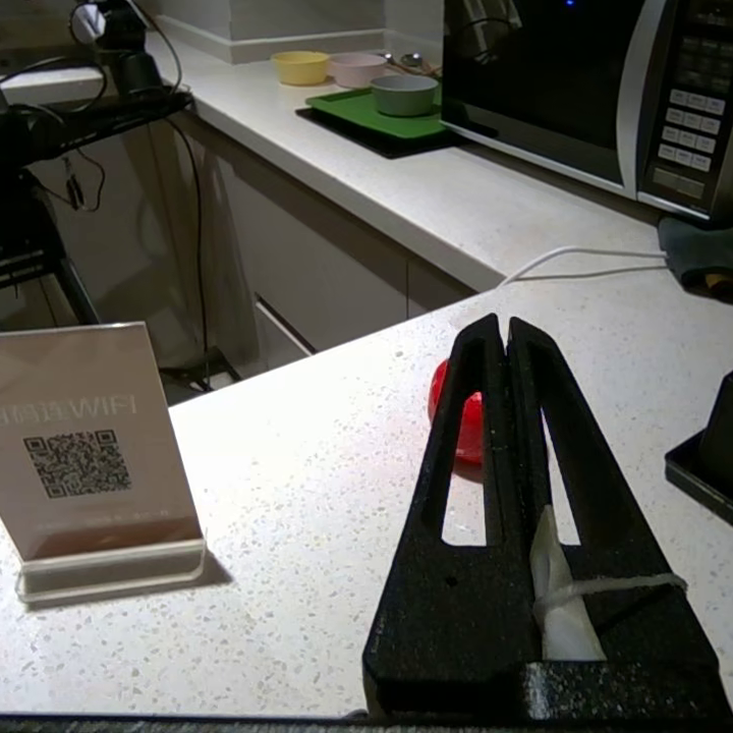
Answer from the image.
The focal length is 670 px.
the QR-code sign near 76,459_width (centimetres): 4.3
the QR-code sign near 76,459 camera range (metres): 0.345
